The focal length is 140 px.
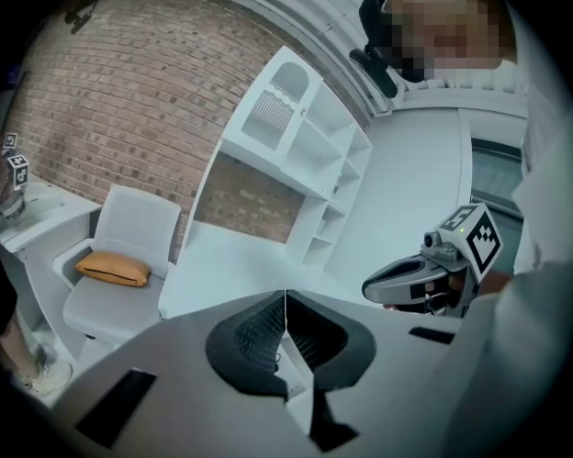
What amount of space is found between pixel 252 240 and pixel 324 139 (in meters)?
0.785

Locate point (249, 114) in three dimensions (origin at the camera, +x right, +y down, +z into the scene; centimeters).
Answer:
(-15.6, -48.6, 47.4)

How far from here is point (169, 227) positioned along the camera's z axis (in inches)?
24.42

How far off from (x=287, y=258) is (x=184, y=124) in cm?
108.3

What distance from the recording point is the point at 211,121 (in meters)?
0.624

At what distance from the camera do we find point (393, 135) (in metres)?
1.081

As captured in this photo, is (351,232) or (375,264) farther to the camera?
(351,232)

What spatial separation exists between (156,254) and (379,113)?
2268 mm

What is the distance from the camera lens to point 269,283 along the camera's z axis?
591 mm

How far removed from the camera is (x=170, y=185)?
62.9 centimetres

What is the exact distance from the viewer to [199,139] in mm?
629

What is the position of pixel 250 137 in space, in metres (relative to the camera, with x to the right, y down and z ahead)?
(-0.150, -0.382, 0.503)

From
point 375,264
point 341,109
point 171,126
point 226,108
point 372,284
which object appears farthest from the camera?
point 375,264

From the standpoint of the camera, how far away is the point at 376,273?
0.579 feet

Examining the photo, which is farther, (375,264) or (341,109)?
(375,264)

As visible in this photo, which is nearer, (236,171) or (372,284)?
(372,284)

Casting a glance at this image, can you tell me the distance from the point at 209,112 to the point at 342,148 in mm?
886

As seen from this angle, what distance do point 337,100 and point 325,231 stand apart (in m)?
0.957

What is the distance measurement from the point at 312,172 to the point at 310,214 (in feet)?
1.105

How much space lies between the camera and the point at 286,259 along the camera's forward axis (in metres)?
0.986

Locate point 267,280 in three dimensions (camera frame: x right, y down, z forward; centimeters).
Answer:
(-8.5, 23.4, 60.8)

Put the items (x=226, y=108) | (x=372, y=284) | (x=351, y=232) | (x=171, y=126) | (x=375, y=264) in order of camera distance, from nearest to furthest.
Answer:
1. (x=372, y=284)
2. (x=171, y=126)
3. (x=226, y=108)
4. (x=375, y=264)
5. (x=351, y=232)

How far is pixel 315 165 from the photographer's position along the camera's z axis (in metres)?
1.002
